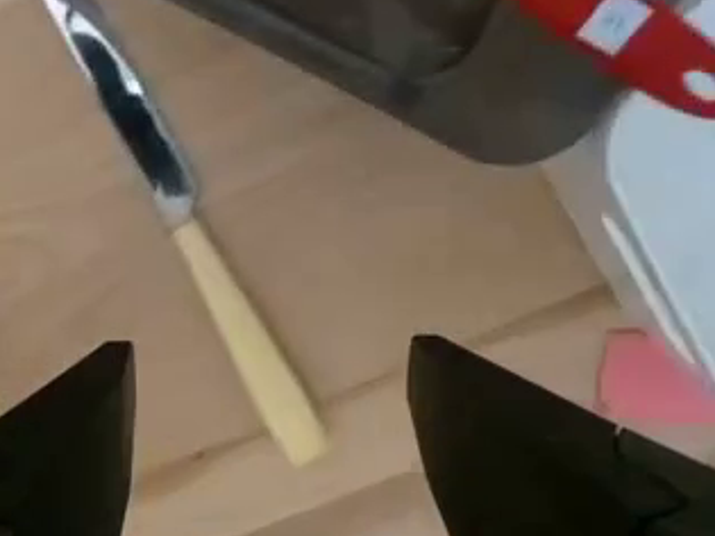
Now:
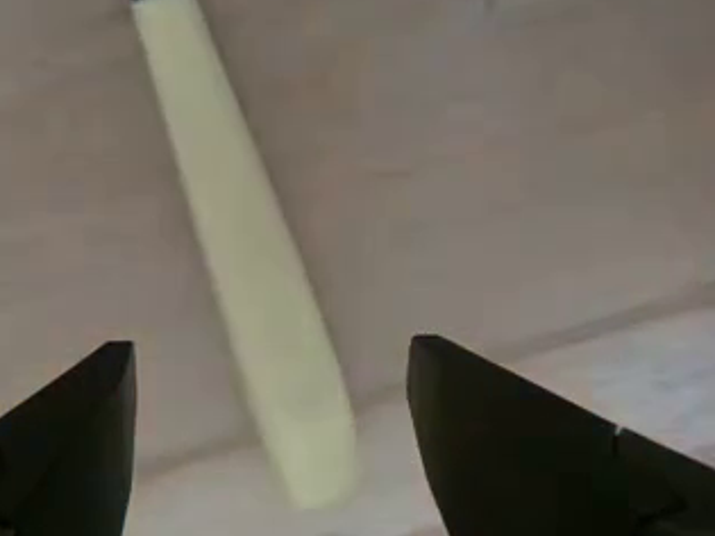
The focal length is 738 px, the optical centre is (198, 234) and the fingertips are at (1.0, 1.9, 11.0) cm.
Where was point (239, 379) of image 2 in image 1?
[249, 397]
